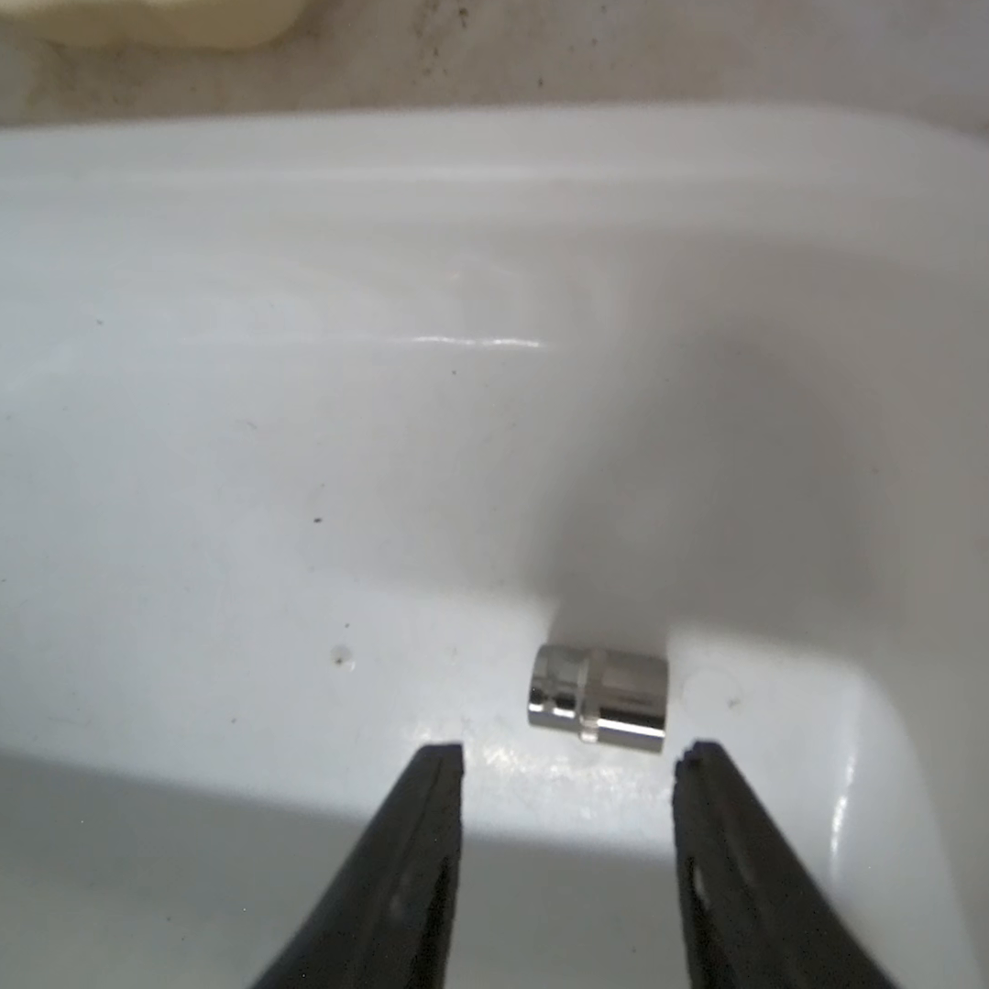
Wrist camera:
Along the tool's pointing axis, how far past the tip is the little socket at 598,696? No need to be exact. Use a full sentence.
The little socket at 598,696 lies ahead of the gripper tips, along the gripper axis, by 2 centimeters.
